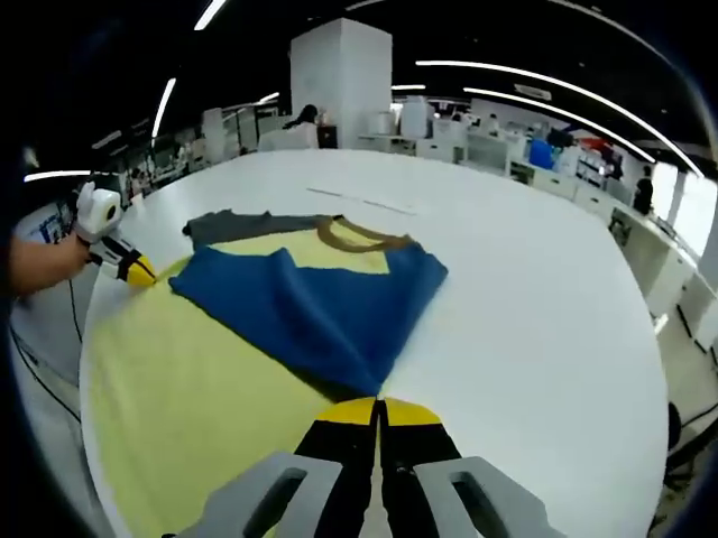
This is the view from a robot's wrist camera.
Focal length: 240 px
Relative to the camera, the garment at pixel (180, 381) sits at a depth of 13.4 cm.
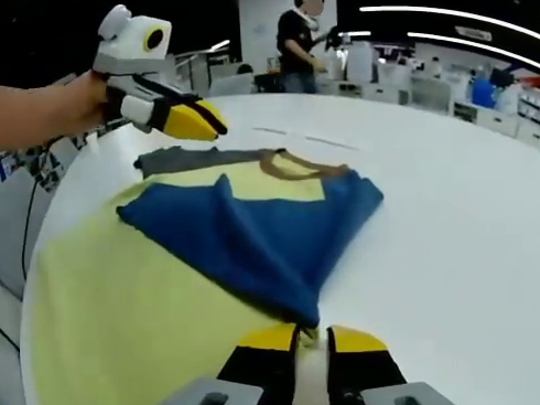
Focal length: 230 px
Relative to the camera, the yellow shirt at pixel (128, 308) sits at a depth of 14.3 cm.
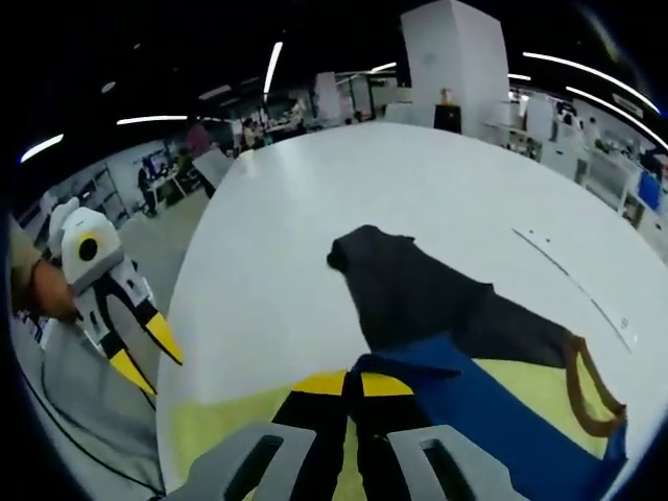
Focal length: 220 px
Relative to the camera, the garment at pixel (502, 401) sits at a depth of 12.0 cm.
